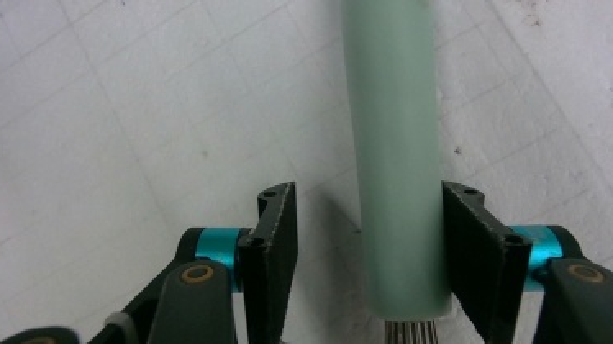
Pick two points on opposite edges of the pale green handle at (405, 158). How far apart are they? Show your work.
Real size ≈ 1.9 cm
Endpoints: (357, 162), (439, 156)
Apparent size = √((439 - 357)² + (162 - 156)²) = 82 px
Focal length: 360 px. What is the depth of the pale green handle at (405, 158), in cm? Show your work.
Distance from the camera = focal length × real size / apparent size = 360 × 1.9 / 82 = 8.3 cm
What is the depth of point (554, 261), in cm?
6.8
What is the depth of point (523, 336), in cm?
10.3
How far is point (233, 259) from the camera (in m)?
0.07
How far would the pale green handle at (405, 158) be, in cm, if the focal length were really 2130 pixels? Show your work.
Distance from the camera = focal length × real size / apparent size = 2130 × 1.9 / 82 = 49.4 cm
